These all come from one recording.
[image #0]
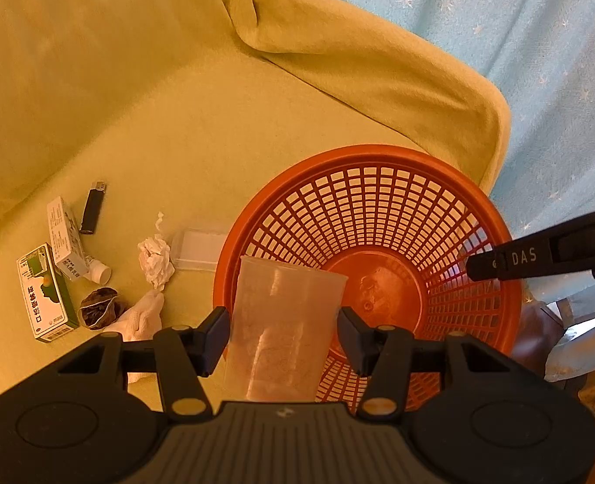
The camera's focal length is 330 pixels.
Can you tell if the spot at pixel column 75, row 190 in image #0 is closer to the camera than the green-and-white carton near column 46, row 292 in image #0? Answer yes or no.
no
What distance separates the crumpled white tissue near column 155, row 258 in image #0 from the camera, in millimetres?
approximately 340 millimetres
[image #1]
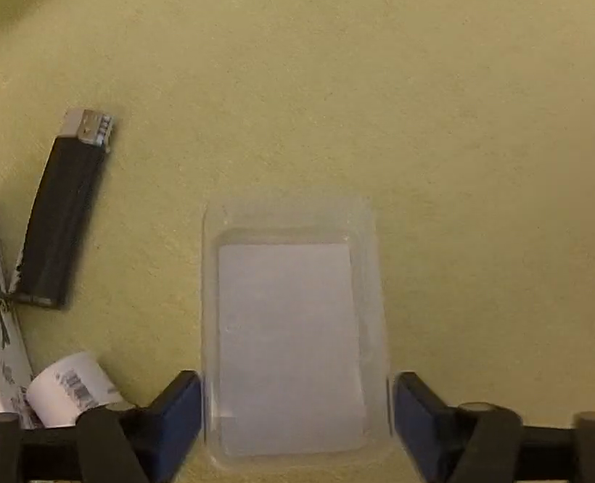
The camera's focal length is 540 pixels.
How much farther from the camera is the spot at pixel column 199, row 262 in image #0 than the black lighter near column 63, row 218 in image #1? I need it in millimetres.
188 millimetres
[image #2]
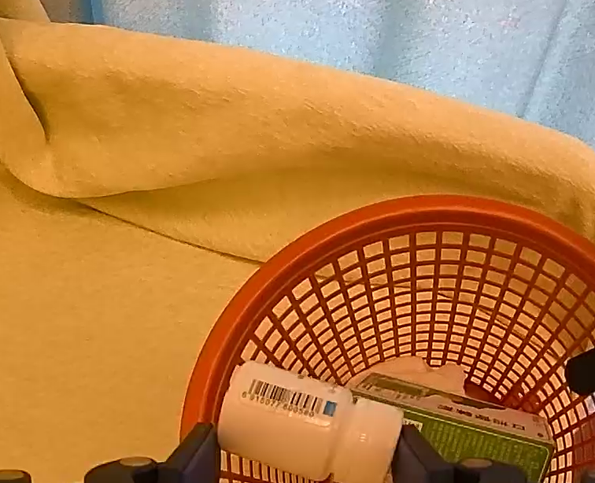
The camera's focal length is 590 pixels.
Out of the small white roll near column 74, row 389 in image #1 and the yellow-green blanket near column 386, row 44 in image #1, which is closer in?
the small white roll
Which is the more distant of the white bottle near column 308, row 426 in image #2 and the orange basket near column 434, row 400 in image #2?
the orange basket
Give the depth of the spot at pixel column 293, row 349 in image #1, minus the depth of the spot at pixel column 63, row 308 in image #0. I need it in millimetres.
-154 millimetres
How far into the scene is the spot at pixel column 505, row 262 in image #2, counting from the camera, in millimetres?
approximately 260 millimetres
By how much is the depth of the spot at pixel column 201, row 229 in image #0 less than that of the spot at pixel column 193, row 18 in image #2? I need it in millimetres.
144 millimetres
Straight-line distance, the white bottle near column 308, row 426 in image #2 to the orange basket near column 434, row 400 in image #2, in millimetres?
approximately 183 millimetres
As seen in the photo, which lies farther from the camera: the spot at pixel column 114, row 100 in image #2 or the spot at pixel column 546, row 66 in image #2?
the spot at pixel column 546, row 66 in image #2
